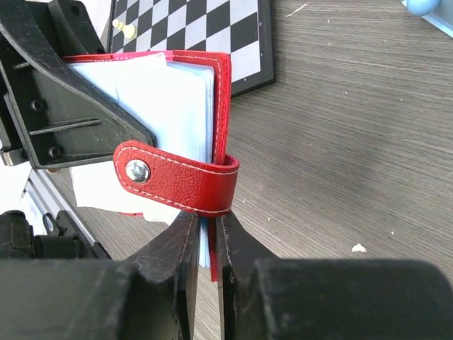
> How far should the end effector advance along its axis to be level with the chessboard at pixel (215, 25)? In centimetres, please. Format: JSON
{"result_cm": 28.6}
